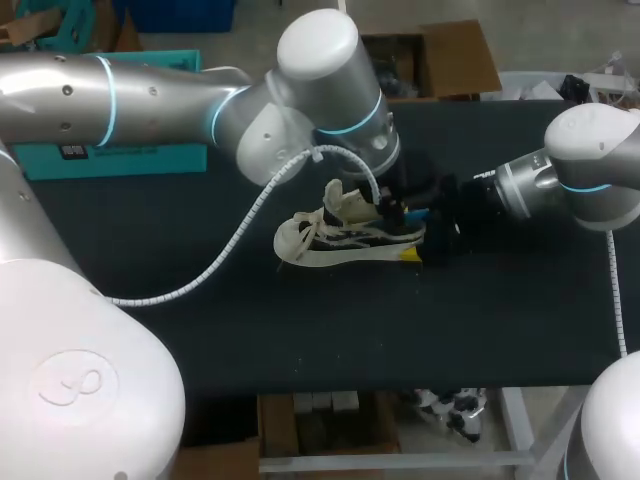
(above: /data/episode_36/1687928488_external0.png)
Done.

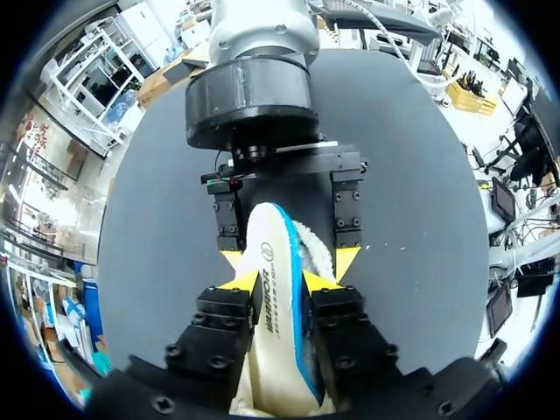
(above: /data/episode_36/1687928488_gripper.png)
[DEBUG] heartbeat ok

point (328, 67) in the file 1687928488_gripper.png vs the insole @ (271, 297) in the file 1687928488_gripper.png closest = insole @ (271, 297) in the file 1687928488_gripper.png
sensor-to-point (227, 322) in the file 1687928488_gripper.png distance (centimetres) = 6.5
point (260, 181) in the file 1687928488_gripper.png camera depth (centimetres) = 21.0
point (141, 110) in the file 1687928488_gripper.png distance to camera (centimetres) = 191.8
